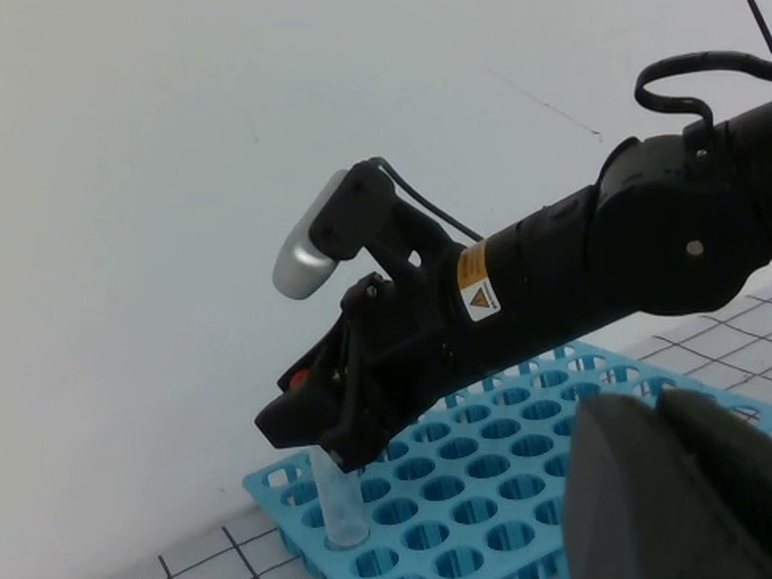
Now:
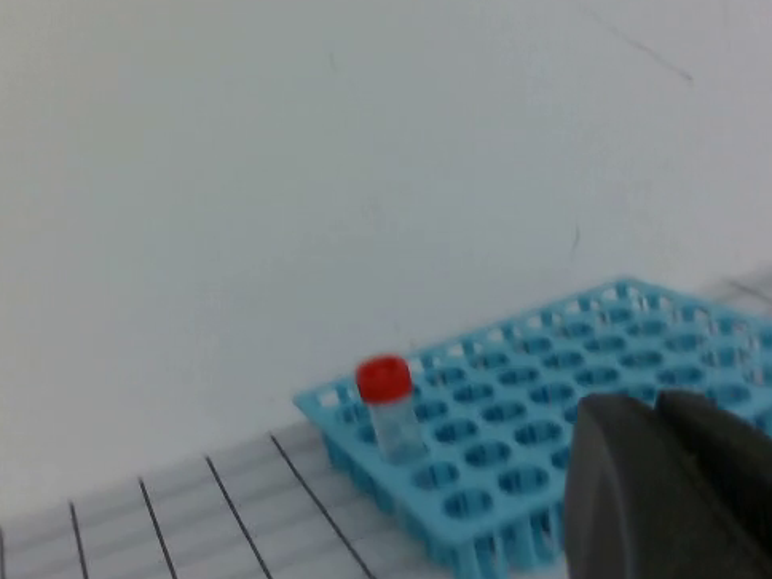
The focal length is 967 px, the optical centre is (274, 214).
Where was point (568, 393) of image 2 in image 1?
[505, 466]
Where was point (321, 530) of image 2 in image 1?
out of view
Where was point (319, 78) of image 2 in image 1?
[248, 164]
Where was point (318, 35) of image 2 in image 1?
[244, 123]
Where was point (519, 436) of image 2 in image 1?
[457, 515]
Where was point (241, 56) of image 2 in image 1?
[170, 147]
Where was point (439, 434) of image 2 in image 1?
[382, 516]
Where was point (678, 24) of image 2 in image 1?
[591, 93]
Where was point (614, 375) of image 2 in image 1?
[549, 444]
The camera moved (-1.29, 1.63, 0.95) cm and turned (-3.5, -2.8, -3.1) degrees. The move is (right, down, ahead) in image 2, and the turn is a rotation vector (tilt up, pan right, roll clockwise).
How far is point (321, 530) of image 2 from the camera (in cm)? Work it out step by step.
Match in image 1: out of view, so can't triangulate
Depth by eye ≈ 56.9 cm
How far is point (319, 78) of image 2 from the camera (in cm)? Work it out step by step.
Match in image 1: (248, 164)
Lens distortion: small
Corrected for the turn = (248, 164) rotated by (3.5, 2.8, 3.1) degrees = (300, 104)
Shift in y = 104 − 78 = 26 px
Pixels from centre = 104 − 214 = -110 px
Depth = (focal length × move down − pixels from centre × move ahead) / shift = (967 × 1.63 − (-110) × 0.95) / 26 = (1576.21 − (-104.5)) / 26 = 1680.71 / 26 = 64.6 cm
